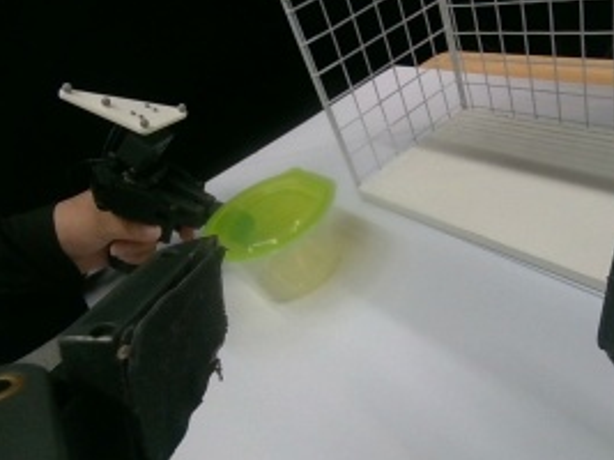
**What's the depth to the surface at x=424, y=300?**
0.335 m.

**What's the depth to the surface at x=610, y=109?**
0.424 m.

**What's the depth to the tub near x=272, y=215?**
0.400 m.

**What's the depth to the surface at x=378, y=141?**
0.549 m.

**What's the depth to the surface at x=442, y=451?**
0.247 m.

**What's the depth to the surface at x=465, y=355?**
0.287 m.

